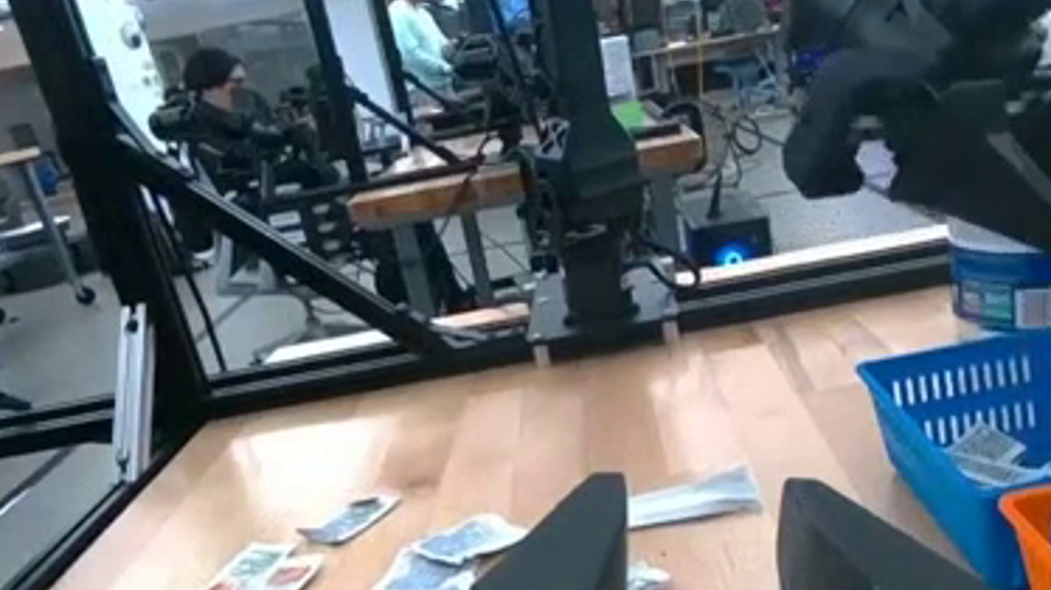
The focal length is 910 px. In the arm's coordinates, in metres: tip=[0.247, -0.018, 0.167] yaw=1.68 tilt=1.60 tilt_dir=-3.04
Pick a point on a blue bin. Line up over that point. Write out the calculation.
Blue bin: pixel (1029, 383)
Spot straight below the gripper: below the image
Offset right in the image ≈ 0.193 m
Offset up in the image ≈ 0.376 m
Image right, in the arm's axes = (cos(yaw), sin(yaw)) = (cos(1.68), sin(1.68)) = (-0.109, 0.994)
Image up, in the arm's axes = (-sin(yaw), cos(yaw)) = (-0.994, -0.109)
Move = offset right · image right + offset up · image up = 0.193 · (-0.109, 0.994) + 0.376 · (-0.994, -0.109) = (-0.395, 0.151) m
New position = tip + move = (0.247, -0.018) + (-0.395, 0.151) = (-0.148, 0.133) m
Distance to move = √((-0.395)² + 0.151²) = 0.423 m
Lined up before the move (within 0.02 m)? 0.423 ≥ 0.02, so no
